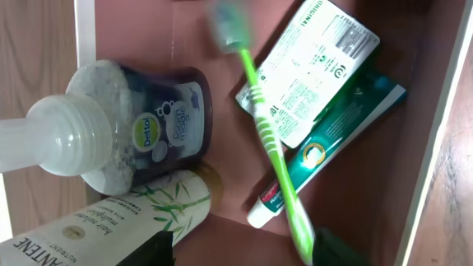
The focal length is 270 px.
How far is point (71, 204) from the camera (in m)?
0.343
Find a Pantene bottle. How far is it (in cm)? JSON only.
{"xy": [51, 260], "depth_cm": 12.1}
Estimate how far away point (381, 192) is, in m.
0.189
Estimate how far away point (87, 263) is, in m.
0.124
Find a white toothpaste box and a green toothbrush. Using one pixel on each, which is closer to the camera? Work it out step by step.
White toothpaste box: pixel (326, 44), depth ≈ 16.0 cm
Green toothbrush: pixel (230, 30), depth ≈ 20.2 cm
Compare the depths: 16.0 < 20.2
Closer to the camera: white toothpaste box
